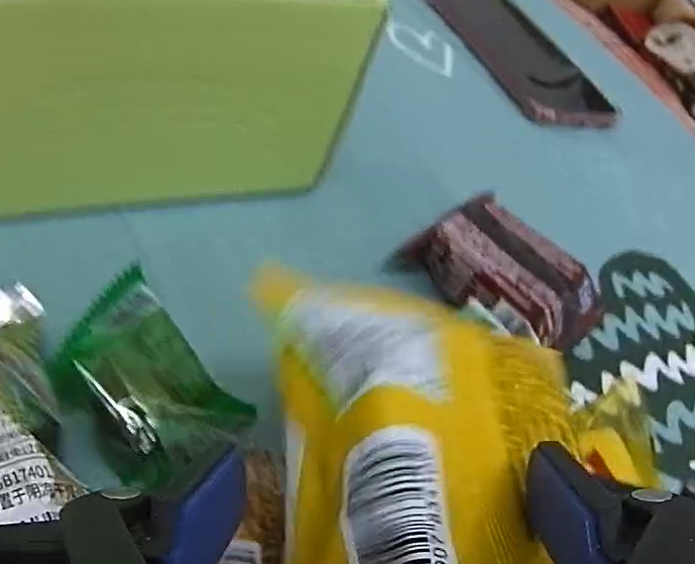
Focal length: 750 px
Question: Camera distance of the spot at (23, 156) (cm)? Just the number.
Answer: 23.9

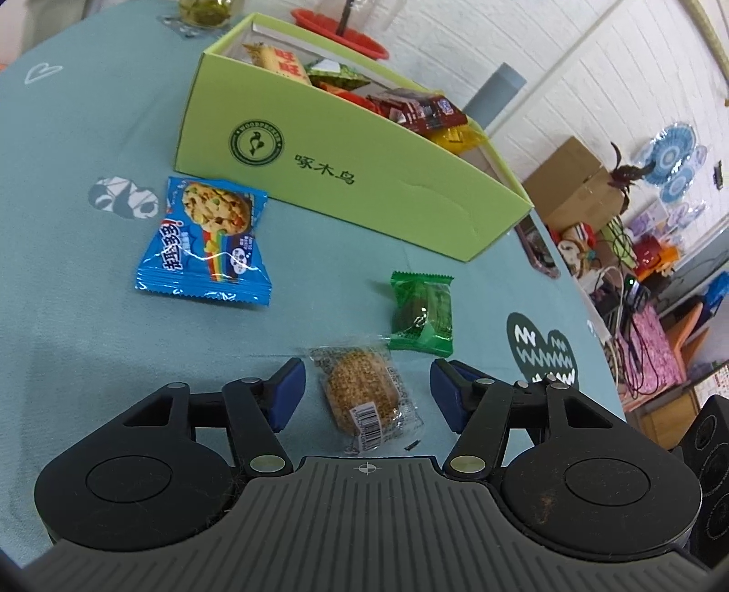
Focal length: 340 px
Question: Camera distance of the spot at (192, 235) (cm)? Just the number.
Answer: 15.6

